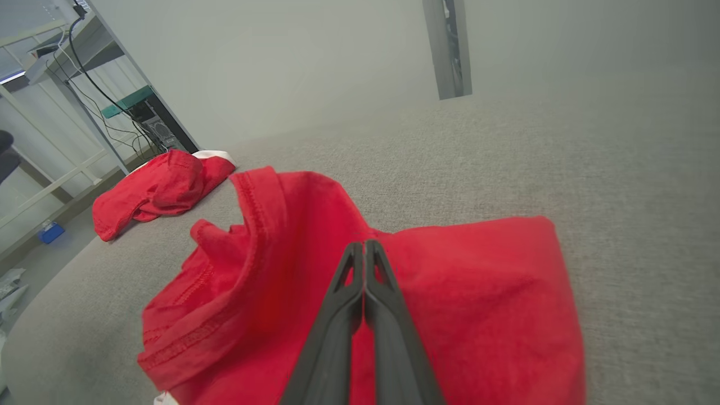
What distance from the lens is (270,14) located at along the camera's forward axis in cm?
63.4

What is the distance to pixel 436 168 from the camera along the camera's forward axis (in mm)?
220

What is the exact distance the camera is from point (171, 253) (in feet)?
0.923

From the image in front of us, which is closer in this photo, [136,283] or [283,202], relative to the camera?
[283,202]

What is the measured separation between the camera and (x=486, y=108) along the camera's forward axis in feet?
0.885

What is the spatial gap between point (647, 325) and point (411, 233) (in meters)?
0.100

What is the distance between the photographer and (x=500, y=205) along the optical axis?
16.8 centimetres

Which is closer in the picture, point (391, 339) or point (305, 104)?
point (391, 339)

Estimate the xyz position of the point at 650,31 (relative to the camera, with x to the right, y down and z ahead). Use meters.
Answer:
(0.473, -0.313, 0.419)

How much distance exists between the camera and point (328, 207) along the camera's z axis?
136 millimetres

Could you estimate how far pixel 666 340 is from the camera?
9.8 cm

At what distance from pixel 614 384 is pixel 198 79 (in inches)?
43.40

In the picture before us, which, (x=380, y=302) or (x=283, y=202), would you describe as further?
(x=283, y=202)

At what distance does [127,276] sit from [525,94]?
0.444 meters

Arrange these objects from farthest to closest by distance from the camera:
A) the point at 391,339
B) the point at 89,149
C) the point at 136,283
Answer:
1. the point at 89,149
2. the point at 136,283
3. the point at 391,339

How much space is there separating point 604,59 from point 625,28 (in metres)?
0.053

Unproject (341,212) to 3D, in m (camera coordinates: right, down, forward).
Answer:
(-0.009, -0.005, 0.137)

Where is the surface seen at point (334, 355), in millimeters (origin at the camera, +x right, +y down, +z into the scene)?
(-6, 29, 62)

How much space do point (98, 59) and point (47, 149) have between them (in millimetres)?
991

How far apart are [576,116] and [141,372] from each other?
0.379 meters

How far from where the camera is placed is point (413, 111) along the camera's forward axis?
33.4cm

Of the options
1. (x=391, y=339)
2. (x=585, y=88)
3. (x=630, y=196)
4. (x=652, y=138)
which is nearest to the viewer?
(x=391, y=339)

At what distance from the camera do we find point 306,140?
0.386 m
